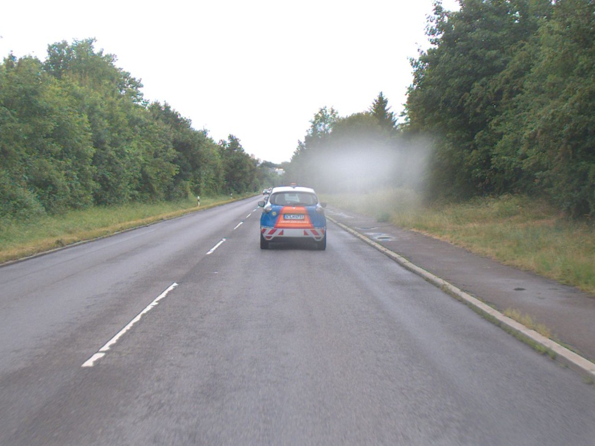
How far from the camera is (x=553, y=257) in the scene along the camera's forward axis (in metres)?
15.3

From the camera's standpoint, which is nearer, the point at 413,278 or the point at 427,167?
the point at 413,278

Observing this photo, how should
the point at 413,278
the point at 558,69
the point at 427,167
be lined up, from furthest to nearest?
the point at 427,167, the point at 558,69, the point at 413,278

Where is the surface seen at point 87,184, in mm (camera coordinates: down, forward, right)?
(-2107, 45868, -11920)

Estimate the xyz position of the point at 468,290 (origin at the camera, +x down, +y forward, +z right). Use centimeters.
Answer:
(95, 1207, 253)

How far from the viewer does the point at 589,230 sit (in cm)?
2101

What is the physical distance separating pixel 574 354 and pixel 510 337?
1.22 metres

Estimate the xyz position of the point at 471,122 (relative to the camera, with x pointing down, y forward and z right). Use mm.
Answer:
(-4020, 34038, 7308)

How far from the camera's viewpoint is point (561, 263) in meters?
14.7

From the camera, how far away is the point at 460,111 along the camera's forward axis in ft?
114

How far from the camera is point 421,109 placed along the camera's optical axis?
36.6m

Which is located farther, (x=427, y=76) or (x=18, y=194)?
(x=427, y=76)

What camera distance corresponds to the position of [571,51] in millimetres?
21348

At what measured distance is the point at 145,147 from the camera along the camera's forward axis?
197 ft

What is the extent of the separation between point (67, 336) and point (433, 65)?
1170 inches

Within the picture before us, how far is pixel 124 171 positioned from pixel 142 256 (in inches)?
1403

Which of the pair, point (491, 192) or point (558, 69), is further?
point (491, 192)

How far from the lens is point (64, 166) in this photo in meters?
39.6

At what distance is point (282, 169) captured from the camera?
1968 centimetres

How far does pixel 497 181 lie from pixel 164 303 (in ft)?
77.8

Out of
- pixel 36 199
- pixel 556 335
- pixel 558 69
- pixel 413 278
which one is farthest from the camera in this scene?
pixel 36 199

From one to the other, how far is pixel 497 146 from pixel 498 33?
17.4 feet

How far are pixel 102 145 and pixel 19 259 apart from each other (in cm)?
3133
